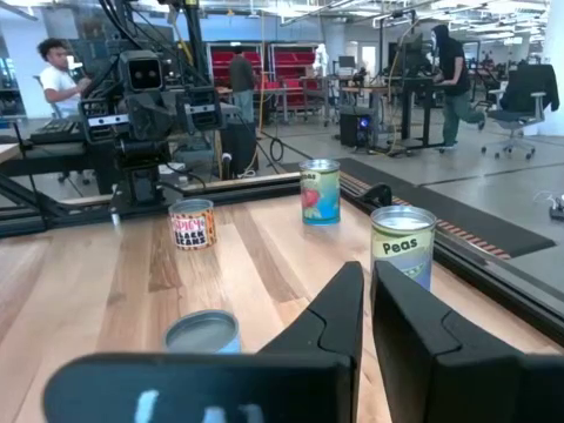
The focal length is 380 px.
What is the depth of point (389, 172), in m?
3.97
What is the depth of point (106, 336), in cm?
38.1
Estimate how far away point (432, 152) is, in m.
4.81
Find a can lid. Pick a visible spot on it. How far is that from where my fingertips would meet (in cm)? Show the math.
Where the fingertips would meet: pixel (370, 280), depth ≈ 10.9 cm
Can lid: pixel (401, 217), depth ≈ 39.7 cm
Ahead = object depth - fingertip depth = 39.7 - 10.9 = 28.8 cm
Right of the fingertips ≈ 5.9 cm
Down from the fingertips ≈ -1.6 cm
Straight-line distance = √(ahead² + right² + down²) = √(28.8² + 5.9² + (-1.6)²) = 29.4 cm
